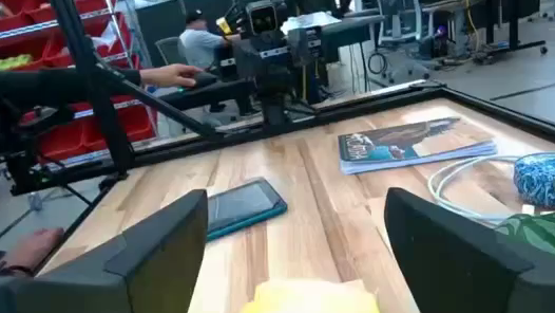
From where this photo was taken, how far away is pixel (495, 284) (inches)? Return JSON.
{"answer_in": 2.5}
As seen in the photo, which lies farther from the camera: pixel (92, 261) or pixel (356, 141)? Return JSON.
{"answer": "pixel (356, 141)"}
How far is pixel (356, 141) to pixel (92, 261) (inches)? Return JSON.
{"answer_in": 22.0}
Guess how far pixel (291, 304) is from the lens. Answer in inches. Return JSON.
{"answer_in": 12.0}
